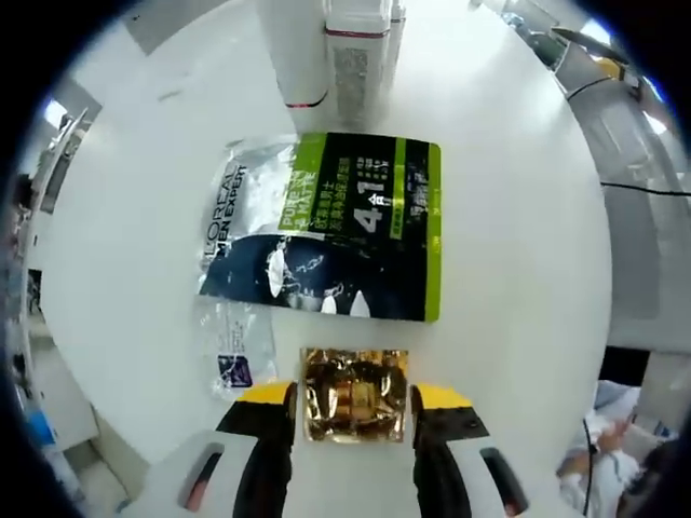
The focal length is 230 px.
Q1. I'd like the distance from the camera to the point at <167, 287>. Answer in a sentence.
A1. The distance between the lens and the point at <167, 287> is 0.130 m.

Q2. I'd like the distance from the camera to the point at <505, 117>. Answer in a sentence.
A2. The distance between the lens and the point at <505, 117> is 0.145 m.

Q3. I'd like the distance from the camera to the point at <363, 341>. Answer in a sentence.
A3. The distance between the lens and the point at <363, 341> is 0.129 m.

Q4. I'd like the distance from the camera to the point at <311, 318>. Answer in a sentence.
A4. The distance between the lens and the point at <311, 318> is 0.129 m.

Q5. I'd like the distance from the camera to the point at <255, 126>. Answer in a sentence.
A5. The distance between the lens and the point at <255, 126> is 0.139 m.

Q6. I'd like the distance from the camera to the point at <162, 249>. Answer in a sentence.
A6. The distance between the lens and the point at <162, 249> is 0.132 m.

